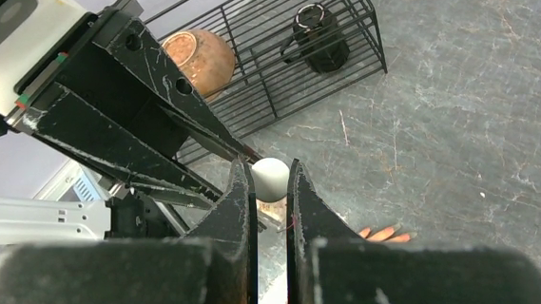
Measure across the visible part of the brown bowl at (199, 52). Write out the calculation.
Physical size: about 10.3 cm
Edges: (182, 31), (225, 83)
Size in the image = sqrt((225 - 182)^2 + (83 - 31)^2) = 67 px
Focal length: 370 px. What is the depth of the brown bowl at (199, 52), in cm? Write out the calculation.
Depth = focal length * physical size / size in the image = 370 * 10.3 / 67 = 56.9 cm
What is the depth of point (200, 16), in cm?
80.8
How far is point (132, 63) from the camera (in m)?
0.172
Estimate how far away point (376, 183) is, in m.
0.584
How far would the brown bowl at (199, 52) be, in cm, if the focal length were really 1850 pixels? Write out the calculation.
Depth = focal length * physical size / size in the image = 1850 * 10.3 / 67 = 284.4 cm
